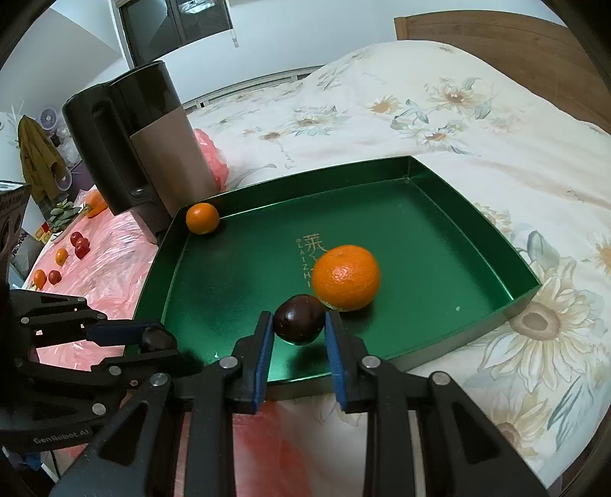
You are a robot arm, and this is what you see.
[request] is the larger orange at pixel x=346, y=275 thinner than 8 centimeters across
Answer yes or no.
[reply] yes
[request] If I'm looking through this camera, how far away is the green tray? [centimeters] A rough figure will do.
[reply] It's about 16 centimeters away.
[request] For this image, determine the depth of the floral quilt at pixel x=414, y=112. [centimeters] A rough figure will do.
[reply] It's about 40 centimeters away.
